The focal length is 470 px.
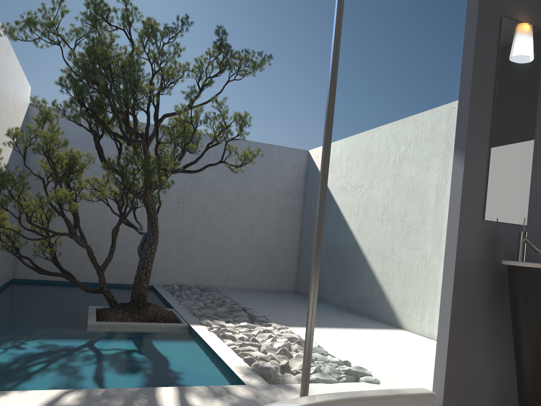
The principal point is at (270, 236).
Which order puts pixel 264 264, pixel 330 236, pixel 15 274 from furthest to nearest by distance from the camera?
pixel 264 264 → pixel 15 274 → pixel 330 236

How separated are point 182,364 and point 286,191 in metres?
5.69

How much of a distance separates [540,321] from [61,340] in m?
3.59

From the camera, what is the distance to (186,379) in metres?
3.25

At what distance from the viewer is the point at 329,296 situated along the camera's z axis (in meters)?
2.67

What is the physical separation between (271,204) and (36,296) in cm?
432

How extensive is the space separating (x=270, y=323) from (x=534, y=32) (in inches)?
142

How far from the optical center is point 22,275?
735 cm

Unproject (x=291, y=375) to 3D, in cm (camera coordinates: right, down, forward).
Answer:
(15, 99, 334)

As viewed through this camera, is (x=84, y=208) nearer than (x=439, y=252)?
No

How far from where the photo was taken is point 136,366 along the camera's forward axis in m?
3.44

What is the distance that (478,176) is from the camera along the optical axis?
288 cm

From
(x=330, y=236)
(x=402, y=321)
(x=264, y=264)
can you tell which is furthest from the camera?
(x=264, y=264)

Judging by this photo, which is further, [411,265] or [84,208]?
[84,208]

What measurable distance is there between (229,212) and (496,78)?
237 inches

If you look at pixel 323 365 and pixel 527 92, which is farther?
pixel 527 92

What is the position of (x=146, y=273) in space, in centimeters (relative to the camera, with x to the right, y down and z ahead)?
(-135, 39, 506)

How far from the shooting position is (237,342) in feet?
14.1

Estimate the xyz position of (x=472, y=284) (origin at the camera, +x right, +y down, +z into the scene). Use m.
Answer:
(1.24, 0.29, 2.89)

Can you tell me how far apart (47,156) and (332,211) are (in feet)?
9.65

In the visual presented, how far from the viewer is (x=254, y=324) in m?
5.21

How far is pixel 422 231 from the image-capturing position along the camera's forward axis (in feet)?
9.47

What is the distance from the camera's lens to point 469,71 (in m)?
2.86
